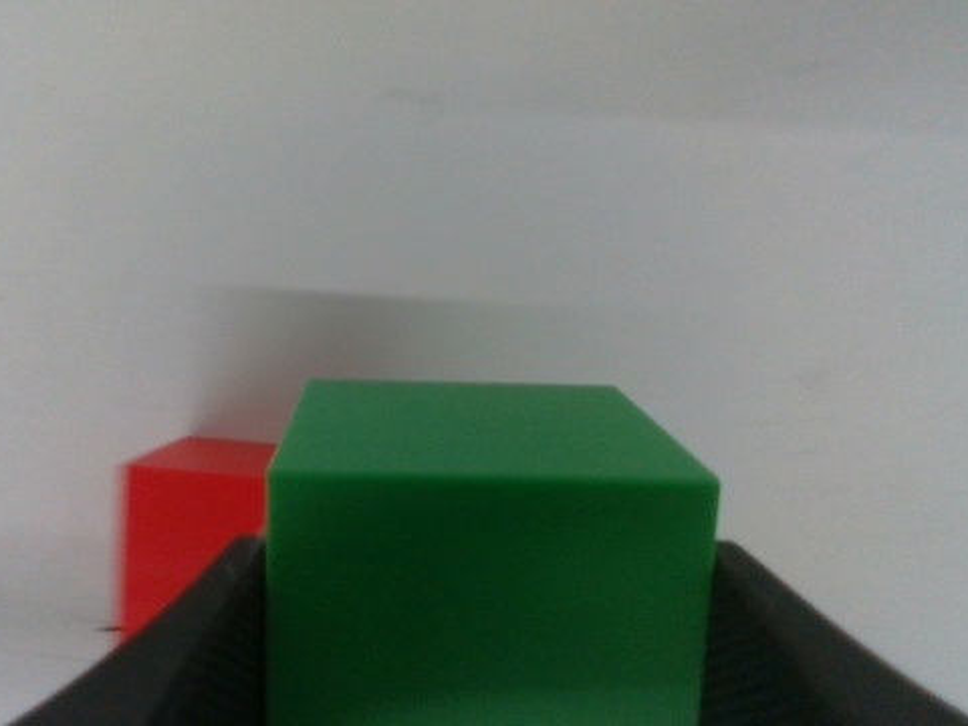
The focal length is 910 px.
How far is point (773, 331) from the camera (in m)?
0.263
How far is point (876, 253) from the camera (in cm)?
26.0
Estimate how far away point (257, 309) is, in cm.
26.7
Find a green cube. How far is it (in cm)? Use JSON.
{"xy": [493, 511], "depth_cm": 11.1}
